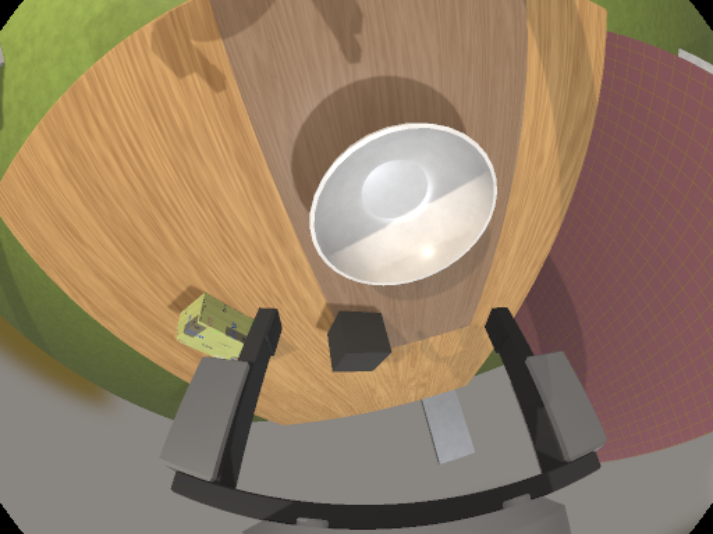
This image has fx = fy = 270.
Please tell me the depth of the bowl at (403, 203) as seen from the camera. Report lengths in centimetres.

Roughly 22.8 centimeters from the viewpoint.

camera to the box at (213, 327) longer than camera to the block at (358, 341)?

No

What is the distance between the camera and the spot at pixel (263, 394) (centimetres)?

About 56.1 centimeters from the camera.

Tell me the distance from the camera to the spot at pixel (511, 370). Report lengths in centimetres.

Estimated at 7.4 centimeters.

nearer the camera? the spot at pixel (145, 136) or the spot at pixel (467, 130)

The spot at pixel (145, 136) is closer to the camera.

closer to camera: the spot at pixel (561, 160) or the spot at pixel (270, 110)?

The spot at pixel (270, 110) is in front.

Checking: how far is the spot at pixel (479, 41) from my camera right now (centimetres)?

Roughly 12.9 centimeters.

